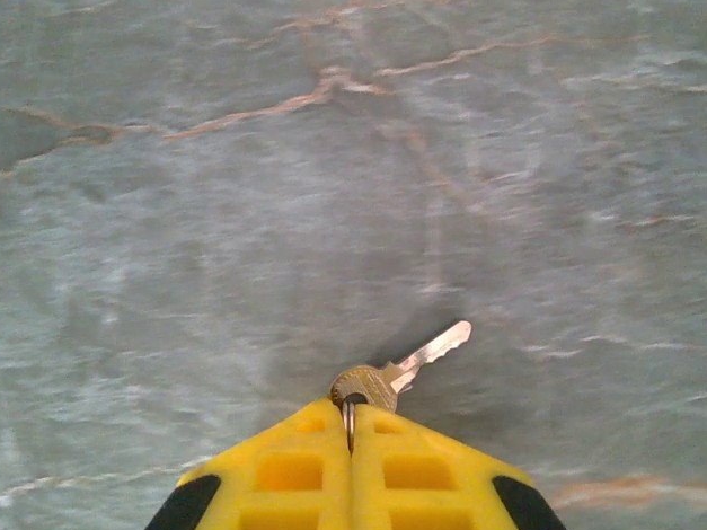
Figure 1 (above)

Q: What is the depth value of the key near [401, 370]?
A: 9.4 centimeters.
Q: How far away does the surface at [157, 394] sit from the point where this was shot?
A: 10.0 centimeters.
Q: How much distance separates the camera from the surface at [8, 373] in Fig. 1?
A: 10.3 centimeters.
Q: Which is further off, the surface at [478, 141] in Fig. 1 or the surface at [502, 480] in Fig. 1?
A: The surface at [478, 141] in Fig. 1.
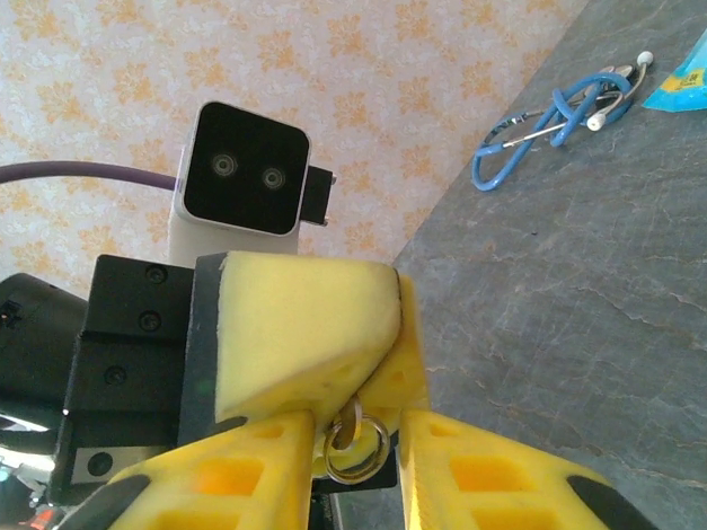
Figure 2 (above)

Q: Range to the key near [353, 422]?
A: 8.9 centimeters.
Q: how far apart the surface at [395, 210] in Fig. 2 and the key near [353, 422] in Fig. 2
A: 59.9 centimeters.
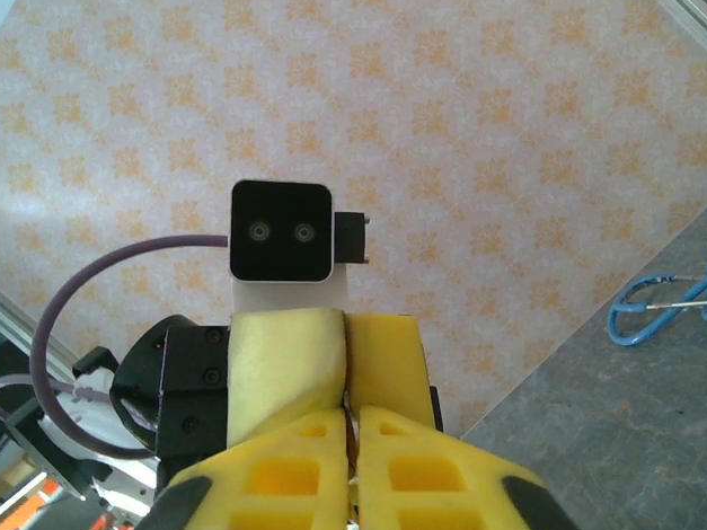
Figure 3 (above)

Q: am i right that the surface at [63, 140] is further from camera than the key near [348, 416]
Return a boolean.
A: True
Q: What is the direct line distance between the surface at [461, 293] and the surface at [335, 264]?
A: 51.9 centimeters.
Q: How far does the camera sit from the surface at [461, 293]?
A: 67.3 centimeters.
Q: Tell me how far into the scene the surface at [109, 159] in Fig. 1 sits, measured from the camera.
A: 10.5 centimeters.
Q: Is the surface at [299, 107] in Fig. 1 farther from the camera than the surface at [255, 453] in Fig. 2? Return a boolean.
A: True
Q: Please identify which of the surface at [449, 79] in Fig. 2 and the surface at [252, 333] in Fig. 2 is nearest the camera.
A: The surface at [252, 333] in Fig. 2.
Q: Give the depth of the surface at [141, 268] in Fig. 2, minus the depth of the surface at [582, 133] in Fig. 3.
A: -48.4 centimeters.
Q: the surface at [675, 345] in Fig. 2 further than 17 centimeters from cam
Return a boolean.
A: True
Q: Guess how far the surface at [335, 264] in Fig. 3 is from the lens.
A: 18.5 centimeters.
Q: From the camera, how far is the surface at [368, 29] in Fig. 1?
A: 10.2 centimeters.
